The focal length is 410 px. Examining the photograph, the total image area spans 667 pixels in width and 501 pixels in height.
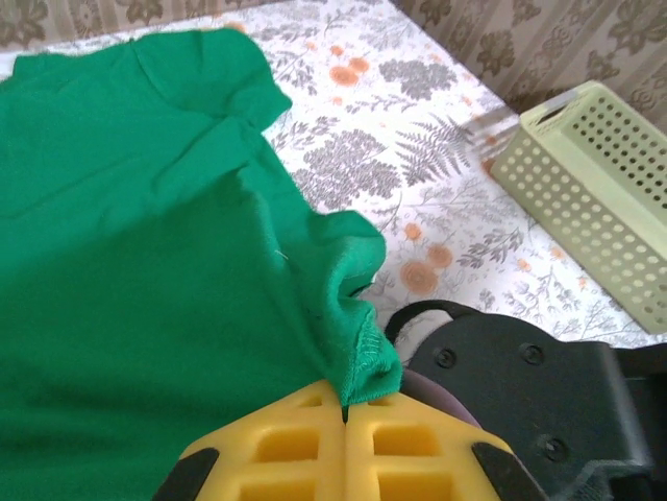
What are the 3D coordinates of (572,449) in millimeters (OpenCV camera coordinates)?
(65, 55, 111)

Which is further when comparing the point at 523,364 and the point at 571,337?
the point at 571,337

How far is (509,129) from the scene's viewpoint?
58.4 centimetres

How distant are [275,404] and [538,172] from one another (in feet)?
1.546

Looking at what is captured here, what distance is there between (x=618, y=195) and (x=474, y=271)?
11.80 inches

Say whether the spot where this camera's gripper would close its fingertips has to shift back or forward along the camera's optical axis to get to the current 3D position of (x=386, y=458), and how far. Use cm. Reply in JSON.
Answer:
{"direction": "back", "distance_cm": 3.3}

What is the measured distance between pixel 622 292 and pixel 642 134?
0.232 m

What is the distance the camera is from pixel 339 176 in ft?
1.488

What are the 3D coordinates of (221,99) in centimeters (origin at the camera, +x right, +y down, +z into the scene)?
(-12.7, -16.7, 44.5)

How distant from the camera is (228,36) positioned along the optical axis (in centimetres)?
46.7

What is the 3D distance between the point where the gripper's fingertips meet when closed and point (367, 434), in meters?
0.027

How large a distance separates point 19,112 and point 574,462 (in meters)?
0.475

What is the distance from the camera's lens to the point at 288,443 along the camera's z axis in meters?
0.072

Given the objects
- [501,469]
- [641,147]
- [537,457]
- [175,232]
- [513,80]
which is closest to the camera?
[501,469]

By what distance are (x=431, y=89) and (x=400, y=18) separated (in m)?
0.171

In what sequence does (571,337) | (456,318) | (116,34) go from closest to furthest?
(456,318), (571,337), (116,34)

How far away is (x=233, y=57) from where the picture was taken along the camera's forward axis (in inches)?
18.49

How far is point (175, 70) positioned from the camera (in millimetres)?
442

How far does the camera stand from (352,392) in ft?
0.261

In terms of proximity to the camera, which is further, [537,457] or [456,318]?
[456,318]

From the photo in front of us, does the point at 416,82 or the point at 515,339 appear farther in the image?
the point at 416,82

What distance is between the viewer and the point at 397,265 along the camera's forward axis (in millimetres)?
414

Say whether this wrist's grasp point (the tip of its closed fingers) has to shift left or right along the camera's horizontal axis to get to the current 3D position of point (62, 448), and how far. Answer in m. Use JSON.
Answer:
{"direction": "left", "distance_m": 0.179}

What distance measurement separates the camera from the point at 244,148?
0.416 meters

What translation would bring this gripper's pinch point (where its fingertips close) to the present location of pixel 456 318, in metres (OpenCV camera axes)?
(0.039, -0.011, 0.043)

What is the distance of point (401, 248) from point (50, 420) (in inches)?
12.71

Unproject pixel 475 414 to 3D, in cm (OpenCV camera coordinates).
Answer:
(4.2, 4.9, 12.1)
